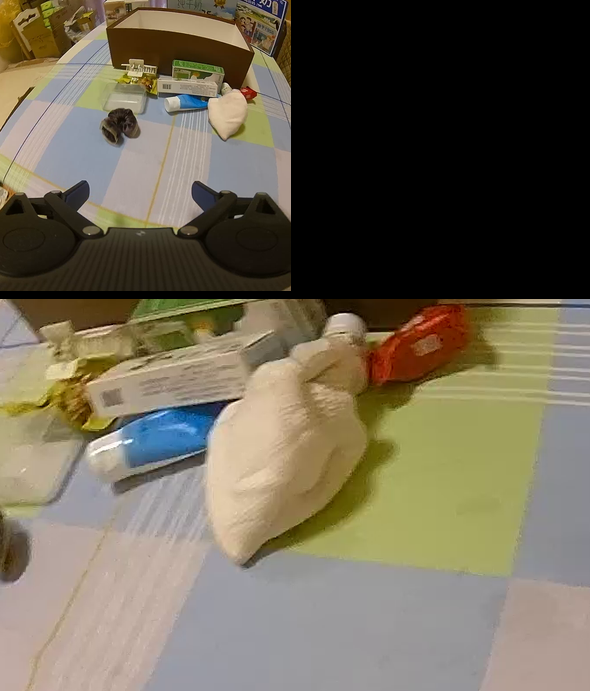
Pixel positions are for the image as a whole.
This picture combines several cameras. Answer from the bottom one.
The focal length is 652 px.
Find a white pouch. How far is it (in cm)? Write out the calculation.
Pixel: (284, 453)
Endpoints: (250, 380), (336, 495)
Apparent size = √((336 - 250)² + (495 - 380)²) = 144 px
True size ≈ 6.6 cm
Distance from the camera = focal length · true size / apparent size = 652 · 6.6 / 144 = 29.9 cm
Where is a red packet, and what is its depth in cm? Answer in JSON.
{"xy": [418, 344], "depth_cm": 31.4}
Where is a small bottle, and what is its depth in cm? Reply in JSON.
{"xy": [345, 327], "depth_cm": 33.9}
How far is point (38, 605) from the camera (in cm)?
34.0
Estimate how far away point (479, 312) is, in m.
0.345
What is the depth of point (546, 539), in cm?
26.2
